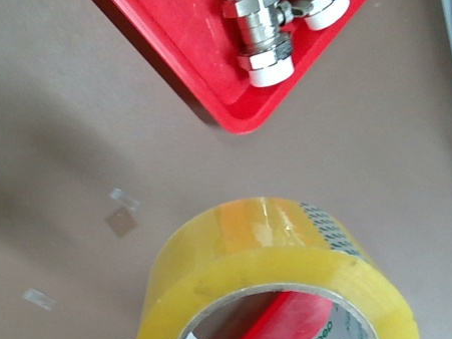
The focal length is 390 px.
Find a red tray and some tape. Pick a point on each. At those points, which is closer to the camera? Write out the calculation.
Red tray: at (169, 14), depth ≈ 33.1 cm
Tape: at (245, 248), depth ≈ 12.6 cm
Compare the depths: 12.6 < 33.1
Closer to the camera: tape
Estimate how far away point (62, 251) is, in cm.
38.0
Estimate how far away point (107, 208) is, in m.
0.38
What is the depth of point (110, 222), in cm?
39.1
